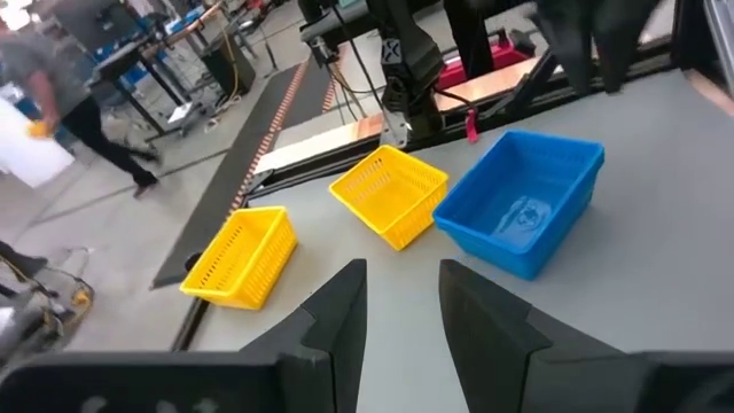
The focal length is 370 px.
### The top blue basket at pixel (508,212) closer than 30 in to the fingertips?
Yes

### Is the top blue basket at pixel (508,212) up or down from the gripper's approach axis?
Down

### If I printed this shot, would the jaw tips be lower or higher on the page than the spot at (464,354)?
Higher

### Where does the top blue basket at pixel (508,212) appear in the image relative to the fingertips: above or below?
Above

